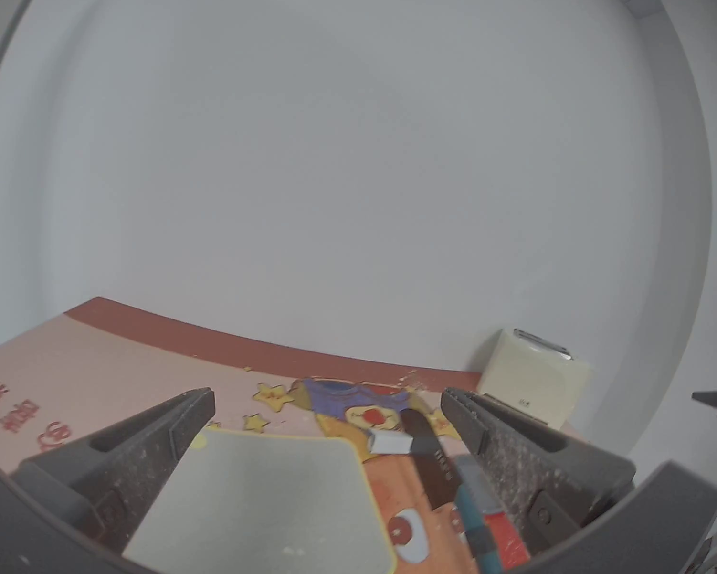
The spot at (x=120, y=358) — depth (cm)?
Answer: 23.5 centimetres
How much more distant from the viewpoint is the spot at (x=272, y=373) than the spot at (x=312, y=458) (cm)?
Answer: 12.7 centimetres
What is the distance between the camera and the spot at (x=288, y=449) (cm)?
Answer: 21.0 centimetres
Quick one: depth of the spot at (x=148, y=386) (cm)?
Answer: 21.8 centimetres
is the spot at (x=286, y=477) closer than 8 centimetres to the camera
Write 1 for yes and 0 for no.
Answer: 0
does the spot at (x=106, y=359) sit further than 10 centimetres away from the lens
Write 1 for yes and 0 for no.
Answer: 1
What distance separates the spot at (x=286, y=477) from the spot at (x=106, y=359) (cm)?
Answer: 27.3 centimetres
